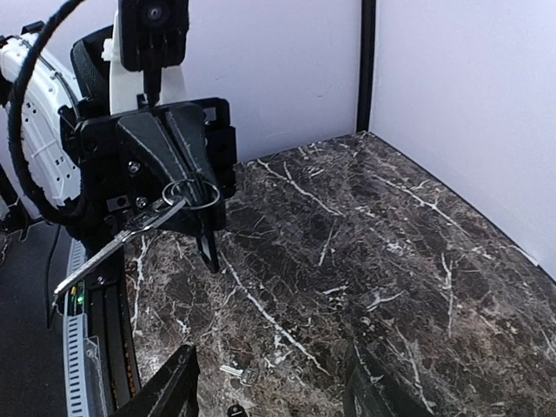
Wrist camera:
Query: Please report the distance between the lens and the loose key at 232,373.
a) 35.0cm
b) 50.2cm
c) 24.4cm
Result: a
Query: Which has the larger distance to the camera, pixel 322,220 or pixel 69,365?
a) pixel 69,365
b) pixel 322,220
Result: b
Query: Quick one: depth of pixel 484,225?
a) 26.7cm
b) 51.1cm
Result: b
Query: Camera-to-pixel 267,287 range?
a) 68.9cm
b) 45.4cm
Result: b
Query: Depth estimate for pixel 13,187, please.
a) 54.9cm
b) 37.0cm
c) 81.7cm
Result: a
Query: Estimate the camera's range to pixel 349,215.
a) 30.5cm
b) 56.9cm
Result: b
Query: Estimate the camera's range to pixel 234,198.
a) 63.2cm
b) 242.9cm
c) 123.9cm
d) 476.2cm
Result: a
Query: Tell me how far it is between pixel 322,220 and the loose key at 232,373.
a) 17.1cm
b) 61.9cm
c) 32.5cm
Result: c
